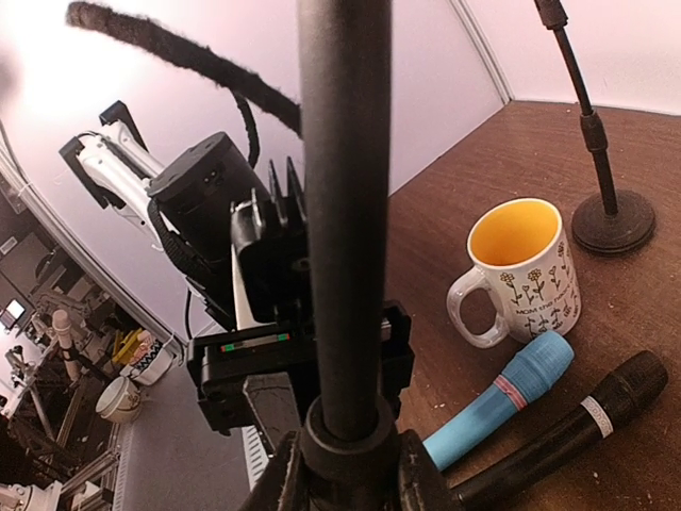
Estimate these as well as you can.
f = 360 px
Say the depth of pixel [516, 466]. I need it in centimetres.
Roughly 21.8 cm.
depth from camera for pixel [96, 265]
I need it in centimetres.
Roughly 65.0 cm.
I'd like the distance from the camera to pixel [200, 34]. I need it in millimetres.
Roughly 573 mm.
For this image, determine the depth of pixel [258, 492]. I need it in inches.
Roughly 2.5 in.
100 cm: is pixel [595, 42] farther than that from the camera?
No.
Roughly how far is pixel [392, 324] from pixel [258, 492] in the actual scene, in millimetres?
Roughly 108 mm.
